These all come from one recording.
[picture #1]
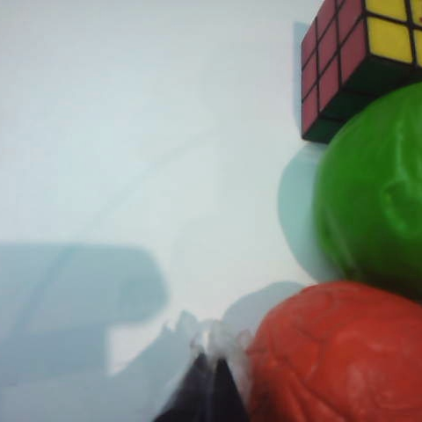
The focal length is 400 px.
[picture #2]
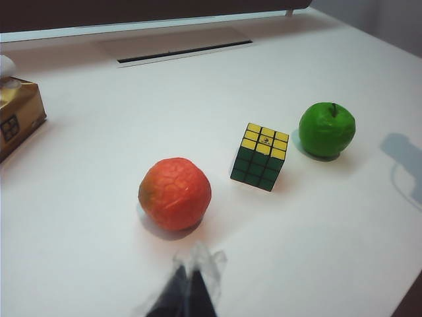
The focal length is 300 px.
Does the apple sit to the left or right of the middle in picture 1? right
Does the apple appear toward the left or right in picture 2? right
